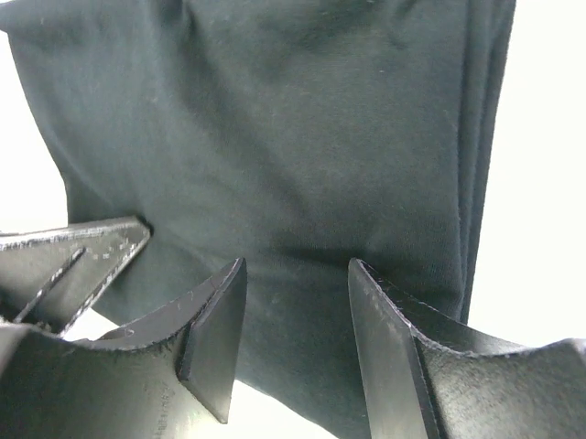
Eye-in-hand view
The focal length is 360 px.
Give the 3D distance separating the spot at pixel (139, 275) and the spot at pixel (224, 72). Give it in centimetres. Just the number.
14.3

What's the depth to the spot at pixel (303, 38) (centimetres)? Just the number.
13.0

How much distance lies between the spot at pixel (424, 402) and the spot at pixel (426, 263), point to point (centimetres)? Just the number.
6.9

